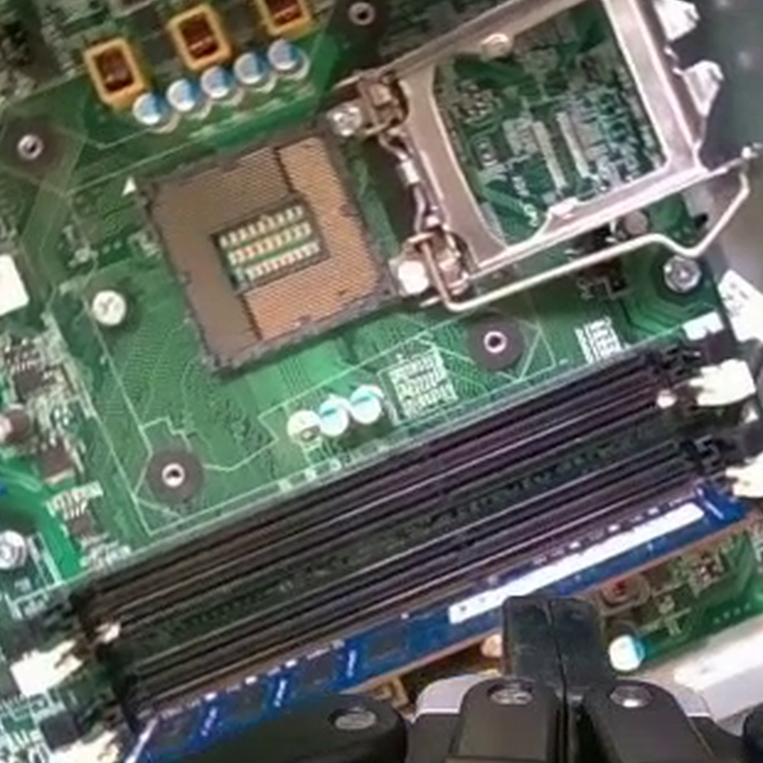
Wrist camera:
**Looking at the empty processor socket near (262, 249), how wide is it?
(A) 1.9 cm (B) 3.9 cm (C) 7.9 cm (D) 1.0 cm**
B

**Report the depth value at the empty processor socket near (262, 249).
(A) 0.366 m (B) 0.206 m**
B

